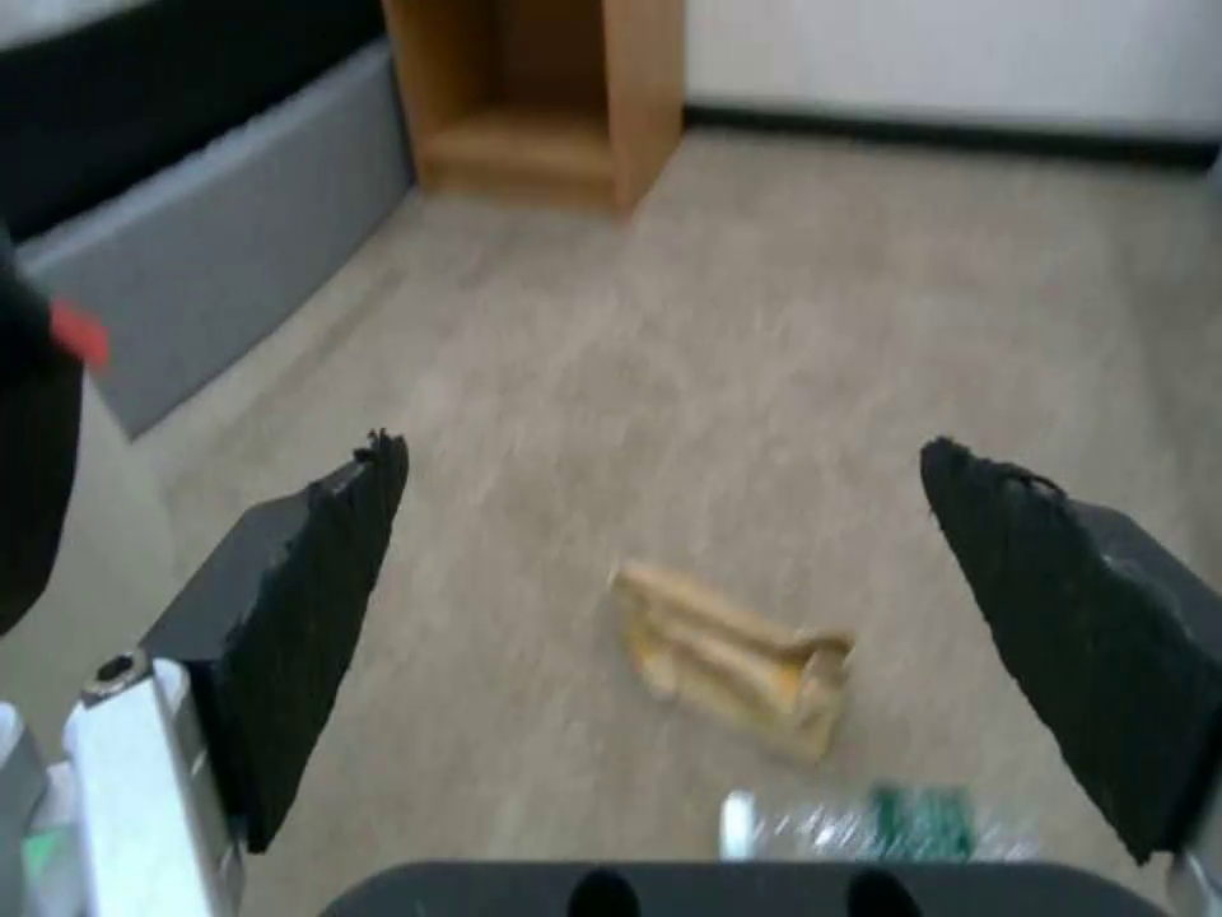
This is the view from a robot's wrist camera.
What is the true length of the bag, not its size in pixels? around 17.6 centimetres
From the camera, how far is the bag? around 45.9 centimetres
